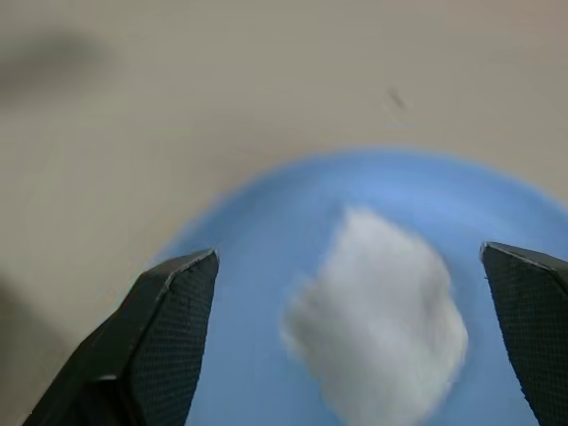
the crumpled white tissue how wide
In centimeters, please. 5.8 centimeters
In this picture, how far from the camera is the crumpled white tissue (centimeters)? 12.4 centimeters
